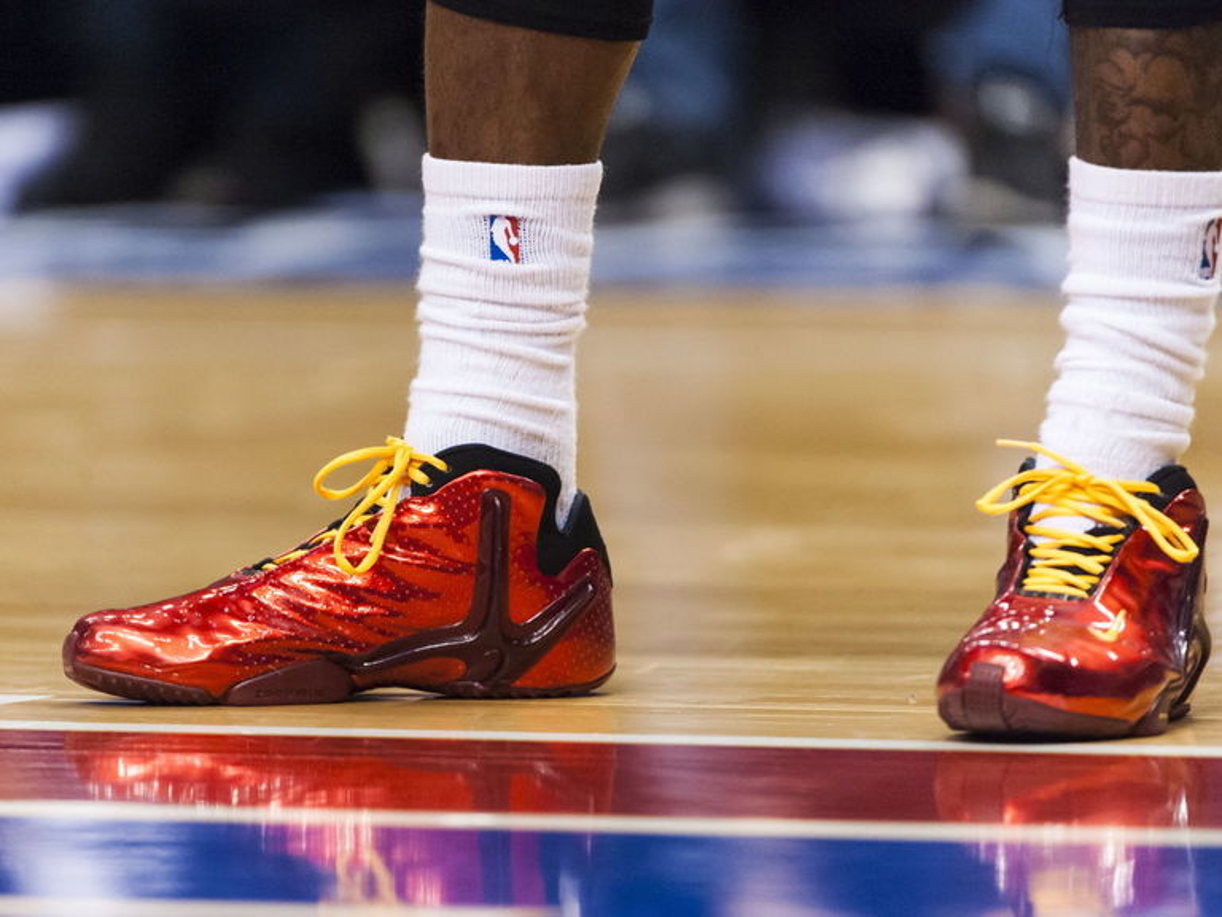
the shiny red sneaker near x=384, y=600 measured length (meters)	0.33
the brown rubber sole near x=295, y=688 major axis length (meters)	0.31
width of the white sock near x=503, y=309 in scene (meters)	0.10
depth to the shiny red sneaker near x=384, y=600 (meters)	2.06
